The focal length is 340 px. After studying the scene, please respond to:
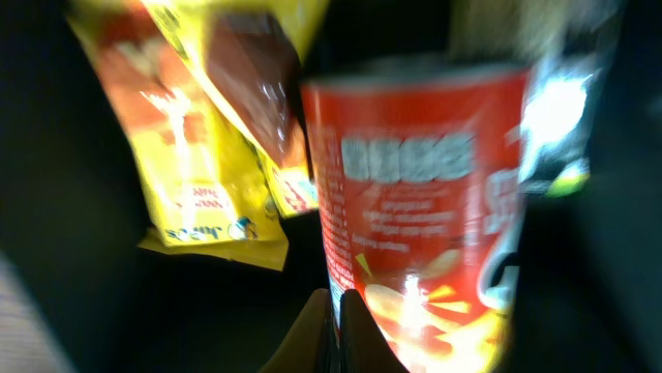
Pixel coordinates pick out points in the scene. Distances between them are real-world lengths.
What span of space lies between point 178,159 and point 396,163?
82mm

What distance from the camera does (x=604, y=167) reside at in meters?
0.125

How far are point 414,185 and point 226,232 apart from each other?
0.090 metres

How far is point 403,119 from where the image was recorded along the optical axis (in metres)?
0.074

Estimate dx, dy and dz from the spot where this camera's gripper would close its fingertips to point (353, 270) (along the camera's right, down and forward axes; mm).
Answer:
(7, -10, 0)

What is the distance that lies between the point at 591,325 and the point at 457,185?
0.308ft

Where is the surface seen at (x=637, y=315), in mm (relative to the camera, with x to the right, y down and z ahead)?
(100, 42, 109)

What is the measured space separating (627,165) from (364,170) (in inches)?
3.85

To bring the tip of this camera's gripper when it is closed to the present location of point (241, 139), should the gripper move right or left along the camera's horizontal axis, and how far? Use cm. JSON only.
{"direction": "left", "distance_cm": 3.2}

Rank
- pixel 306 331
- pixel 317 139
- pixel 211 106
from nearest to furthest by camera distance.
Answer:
1. pixel 306 331
2. pixel 317 139
3. pixel 211 106

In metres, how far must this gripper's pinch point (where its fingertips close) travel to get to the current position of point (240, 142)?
0.066

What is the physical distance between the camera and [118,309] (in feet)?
0.432

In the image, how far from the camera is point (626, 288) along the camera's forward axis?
0.114m

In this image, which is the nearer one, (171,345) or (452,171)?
(452,171)

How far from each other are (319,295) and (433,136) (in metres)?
0.048

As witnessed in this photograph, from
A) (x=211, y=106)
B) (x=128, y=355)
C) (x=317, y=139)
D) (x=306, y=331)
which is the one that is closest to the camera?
(x=306, y=331)

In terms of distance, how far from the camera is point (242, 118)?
0.336ft

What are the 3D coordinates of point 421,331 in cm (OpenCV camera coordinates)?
(2.5, 4.1, 9.6)

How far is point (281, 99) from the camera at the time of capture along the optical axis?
0.326 feet

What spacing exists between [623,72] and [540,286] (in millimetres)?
87

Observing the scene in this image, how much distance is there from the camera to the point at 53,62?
110mm

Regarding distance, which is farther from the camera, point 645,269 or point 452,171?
point 645,269

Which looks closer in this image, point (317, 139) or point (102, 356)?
point (317, 139)

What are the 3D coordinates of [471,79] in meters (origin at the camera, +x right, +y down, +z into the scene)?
(0.029, -0.023, 0.071)

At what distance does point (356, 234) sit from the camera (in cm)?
9.1

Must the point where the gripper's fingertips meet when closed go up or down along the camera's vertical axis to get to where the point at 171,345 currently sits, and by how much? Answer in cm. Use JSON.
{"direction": "down", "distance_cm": 3.3}

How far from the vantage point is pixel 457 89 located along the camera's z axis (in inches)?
2.80
